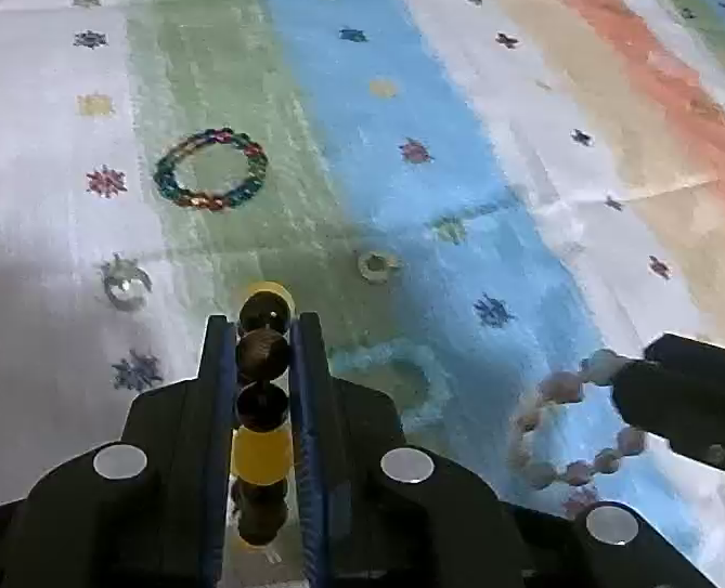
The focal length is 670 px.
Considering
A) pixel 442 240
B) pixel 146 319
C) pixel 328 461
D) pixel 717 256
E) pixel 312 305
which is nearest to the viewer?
pixel 328 461

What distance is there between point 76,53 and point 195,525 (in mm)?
397

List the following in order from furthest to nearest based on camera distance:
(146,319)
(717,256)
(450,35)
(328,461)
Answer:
(450,35)
(717,256)
(146,319)
(328,461)

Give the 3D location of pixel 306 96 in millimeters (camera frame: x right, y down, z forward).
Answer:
(-36, -128, 419)

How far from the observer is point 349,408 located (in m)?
0.094

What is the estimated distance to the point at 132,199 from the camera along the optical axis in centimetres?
34.0

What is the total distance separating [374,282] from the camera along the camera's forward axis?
0.356m

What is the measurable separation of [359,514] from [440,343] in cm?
27.5

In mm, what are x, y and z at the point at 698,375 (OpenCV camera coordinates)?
(88, 24, 158)

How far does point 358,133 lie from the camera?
41.3 centimetres

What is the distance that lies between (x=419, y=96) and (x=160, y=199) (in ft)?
0.659

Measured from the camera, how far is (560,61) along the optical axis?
1.735 feet

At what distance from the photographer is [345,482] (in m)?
0.077

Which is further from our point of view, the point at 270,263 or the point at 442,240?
the point at 442,240

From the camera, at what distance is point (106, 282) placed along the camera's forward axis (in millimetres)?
309

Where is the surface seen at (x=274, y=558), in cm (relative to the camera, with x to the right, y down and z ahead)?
(-3.2, 10.8, 25.4)

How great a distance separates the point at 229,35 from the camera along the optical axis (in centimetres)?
43.1

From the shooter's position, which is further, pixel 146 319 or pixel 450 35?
pixel 450 35

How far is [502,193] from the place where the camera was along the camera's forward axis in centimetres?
41.8

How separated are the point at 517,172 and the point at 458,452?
20.3 cm

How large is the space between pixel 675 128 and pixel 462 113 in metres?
0.220

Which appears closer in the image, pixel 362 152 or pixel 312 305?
pixel 312 305

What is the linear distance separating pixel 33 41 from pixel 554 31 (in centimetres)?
43.9
